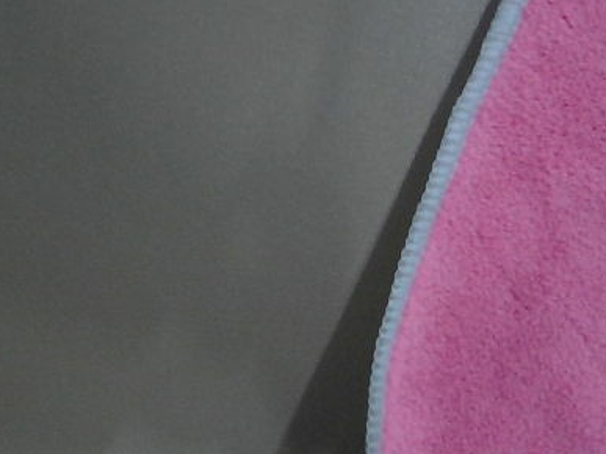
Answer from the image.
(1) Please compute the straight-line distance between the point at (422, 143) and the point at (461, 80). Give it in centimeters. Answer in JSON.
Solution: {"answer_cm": 2.0}
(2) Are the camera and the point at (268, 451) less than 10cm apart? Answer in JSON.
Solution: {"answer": false}
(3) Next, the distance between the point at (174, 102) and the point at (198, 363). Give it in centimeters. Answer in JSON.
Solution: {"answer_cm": 6.3}
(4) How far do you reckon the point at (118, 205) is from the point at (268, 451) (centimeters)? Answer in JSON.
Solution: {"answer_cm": 7.0}
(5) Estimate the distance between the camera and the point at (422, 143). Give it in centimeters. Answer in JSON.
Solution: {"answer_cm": 18.8}
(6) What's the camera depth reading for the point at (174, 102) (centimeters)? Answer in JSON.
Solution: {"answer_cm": 17.2}
